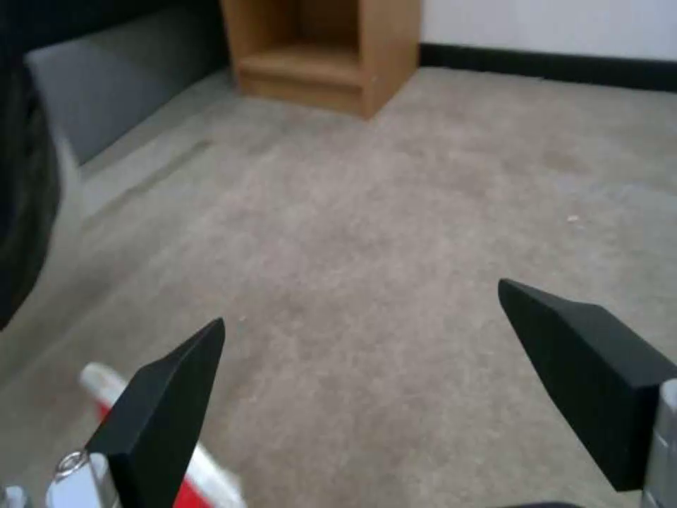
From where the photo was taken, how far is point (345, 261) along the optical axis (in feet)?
1.529

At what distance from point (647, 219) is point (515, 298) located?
1.658 feet

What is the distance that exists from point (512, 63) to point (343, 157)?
1.638 feet

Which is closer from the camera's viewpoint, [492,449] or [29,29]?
[492,449]

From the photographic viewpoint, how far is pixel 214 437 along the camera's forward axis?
0.324 metres

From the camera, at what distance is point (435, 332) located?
379 millimetres

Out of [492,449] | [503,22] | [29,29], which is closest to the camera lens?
[492,449]

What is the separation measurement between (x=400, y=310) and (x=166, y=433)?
33.8 centimetres

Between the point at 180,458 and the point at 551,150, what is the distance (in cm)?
68.5

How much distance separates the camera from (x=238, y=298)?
0.438 meters

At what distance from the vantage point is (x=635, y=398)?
0.072m

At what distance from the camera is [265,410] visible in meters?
0.336

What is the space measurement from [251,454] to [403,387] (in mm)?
149

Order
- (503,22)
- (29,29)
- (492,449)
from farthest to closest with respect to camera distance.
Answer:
(503,22) → (29,29) → (492,449)

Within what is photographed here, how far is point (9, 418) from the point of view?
35.5cm

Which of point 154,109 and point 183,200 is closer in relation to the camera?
point 183,200

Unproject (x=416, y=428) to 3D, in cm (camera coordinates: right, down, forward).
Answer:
(7.0, 12.2, 31.3)

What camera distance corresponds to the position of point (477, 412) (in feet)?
1.042

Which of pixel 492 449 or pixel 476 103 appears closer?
pixel 492 449

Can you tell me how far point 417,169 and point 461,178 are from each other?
7.5 cm

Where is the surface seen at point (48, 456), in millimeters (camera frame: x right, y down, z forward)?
(-275, 147, 325)

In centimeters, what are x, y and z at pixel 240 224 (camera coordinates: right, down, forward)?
(-15.3, -3.0, 54.2)

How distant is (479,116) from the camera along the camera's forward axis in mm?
719
